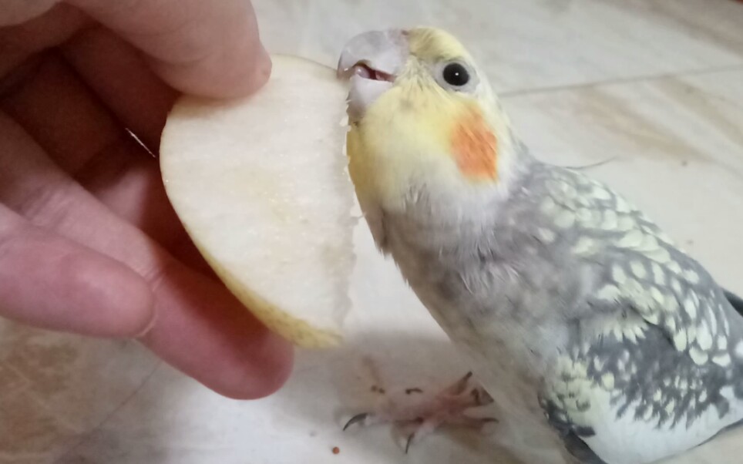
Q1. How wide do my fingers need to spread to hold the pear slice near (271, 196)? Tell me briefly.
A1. The pear slice near (271, 196) is approximately 3.2 centimetres in width.

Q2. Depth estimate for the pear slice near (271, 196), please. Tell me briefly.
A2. The depth of the pear slice near (271, 196) is 21.6 centimetres.

